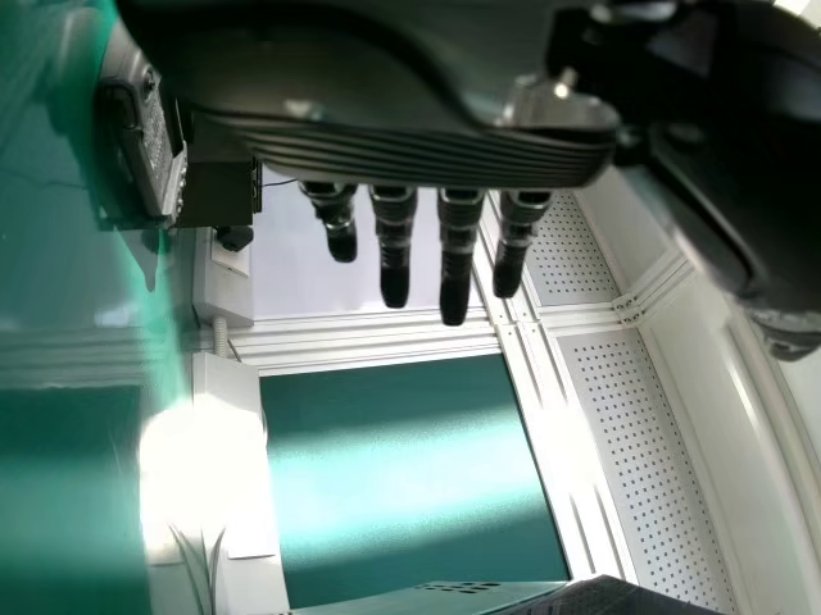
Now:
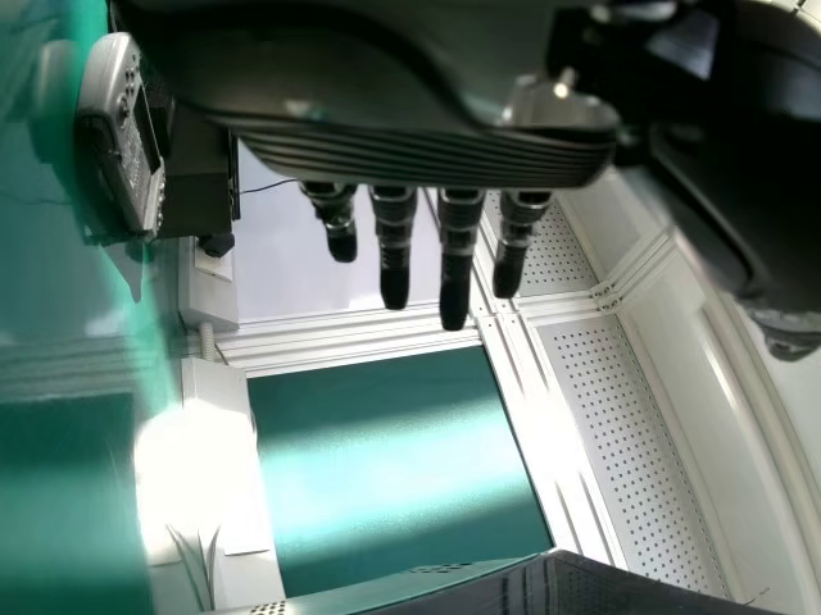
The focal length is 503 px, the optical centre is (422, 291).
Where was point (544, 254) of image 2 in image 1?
[567, 263]
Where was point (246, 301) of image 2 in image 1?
[262, 298]
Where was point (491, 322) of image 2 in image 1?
[511, 330]
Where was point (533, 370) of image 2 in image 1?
[552, 382]
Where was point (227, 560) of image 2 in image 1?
[231, 564]
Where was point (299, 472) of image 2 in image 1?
[309, 475]
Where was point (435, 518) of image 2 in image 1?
[446, 528]
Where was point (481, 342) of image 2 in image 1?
[500, 350]
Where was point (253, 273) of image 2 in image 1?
[270, 269]
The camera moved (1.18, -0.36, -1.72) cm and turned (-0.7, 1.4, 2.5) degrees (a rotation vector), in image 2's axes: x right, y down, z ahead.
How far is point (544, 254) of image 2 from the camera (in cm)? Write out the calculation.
In image 1: (567, 263)
Lens distortion: small
Corrected for the turn = (567, 263) rotated by (0.7, -1.4, -2.5) degrees = (552, 251)
Parallax in x = 552 - 544 = 8 px, too small to triangulate
Estimated depth ≈ 95.3 cm
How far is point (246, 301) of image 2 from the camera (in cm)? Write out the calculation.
In image 1: (262, 298)
Lens distortion: small
Corrected for the turn = (262, 298) rotated by (0.7, -1.4, -2.5) degrees = (249, 299)
Parallax in x = 249 - 246 = 3 px, too small to triangulate
Estimated depth ≈ 73.6 cm
